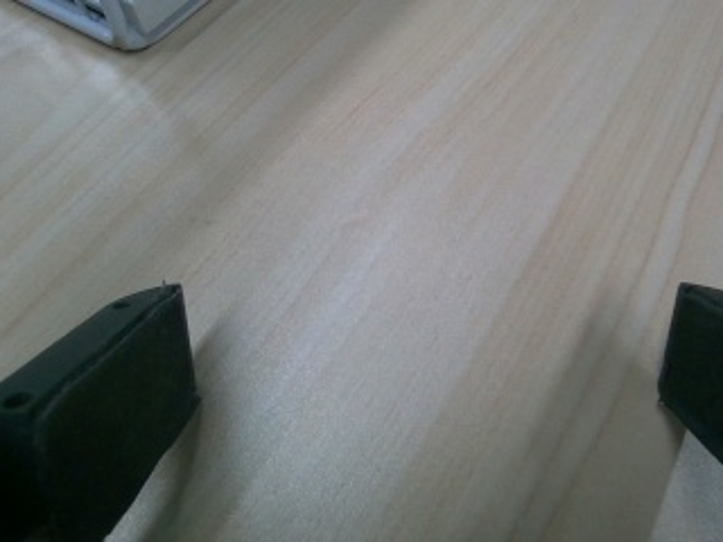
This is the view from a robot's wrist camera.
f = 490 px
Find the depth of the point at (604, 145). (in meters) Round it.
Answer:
approximately 0.16 meters
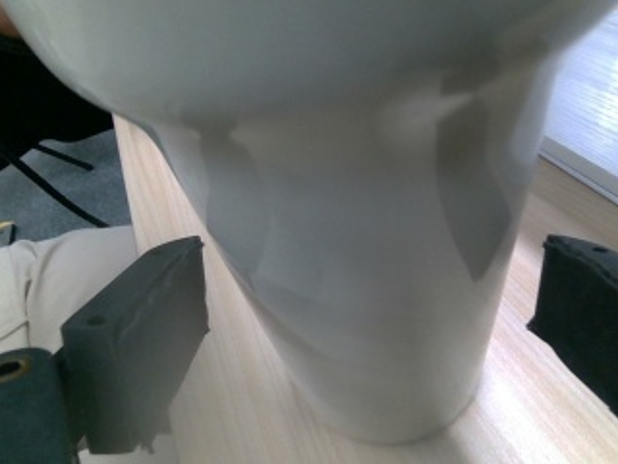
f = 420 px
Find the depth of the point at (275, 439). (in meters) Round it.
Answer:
approximately 0.16 meters
